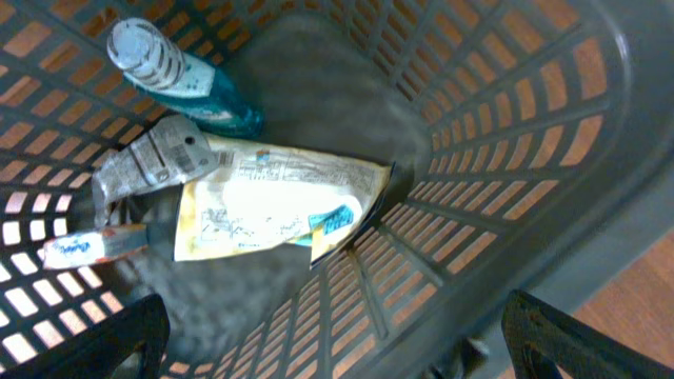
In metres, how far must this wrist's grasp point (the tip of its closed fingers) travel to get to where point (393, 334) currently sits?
0.060

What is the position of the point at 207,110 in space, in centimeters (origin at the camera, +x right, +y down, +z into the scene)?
(-9.9, -6.1, 26.0)

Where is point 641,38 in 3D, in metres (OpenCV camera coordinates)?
(0.117, -0.058, 0.130)

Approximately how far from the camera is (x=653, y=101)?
0.406 feet

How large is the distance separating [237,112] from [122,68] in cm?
10.4

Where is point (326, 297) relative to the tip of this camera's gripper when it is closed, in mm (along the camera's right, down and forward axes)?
(-8, 50, 171)

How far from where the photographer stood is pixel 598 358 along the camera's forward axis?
0.062 meters

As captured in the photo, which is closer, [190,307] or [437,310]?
[437,310]

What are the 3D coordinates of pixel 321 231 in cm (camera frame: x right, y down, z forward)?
(-1.5, 3.7, 30.7)

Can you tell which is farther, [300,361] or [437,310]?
[300,361]

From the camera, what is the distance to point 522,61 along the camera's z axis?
188 mm

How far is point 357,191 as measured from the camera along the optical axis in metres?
0.303

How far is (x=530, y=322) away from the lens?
83mm

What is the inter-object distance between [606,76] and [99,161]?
40.2 cm

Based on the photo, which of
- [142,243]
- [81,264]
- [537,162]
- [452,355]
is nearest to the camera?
[452,355]

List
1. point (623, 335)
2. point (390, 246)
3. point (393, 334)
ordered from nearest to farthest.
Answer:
1. point (393, 334)
2. point (390, 246)
3. point (623, 335)

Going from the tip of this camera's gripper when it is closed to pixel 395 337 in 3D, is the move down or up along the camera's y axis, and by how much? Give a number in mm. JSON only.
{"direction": "down", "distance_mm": 26}

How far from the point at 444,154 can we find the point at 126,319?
0.286m

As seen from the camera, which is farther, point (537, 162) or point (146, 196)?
point (146, 196)

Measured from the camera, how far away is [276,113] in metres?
0.362

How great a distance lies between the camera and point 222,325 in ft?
1.178

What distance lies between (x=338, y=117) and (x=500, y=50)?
189 mm

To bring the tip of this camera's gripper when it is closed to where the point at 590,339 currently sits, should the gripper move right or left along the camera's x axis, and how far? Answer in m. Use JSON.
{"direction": "right", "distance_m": 0.050}

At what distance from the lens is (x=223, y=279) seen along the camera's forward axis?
36.0cm

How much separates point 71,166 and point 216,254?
0.511 ft

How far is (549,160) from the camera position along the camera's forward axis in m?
0.166
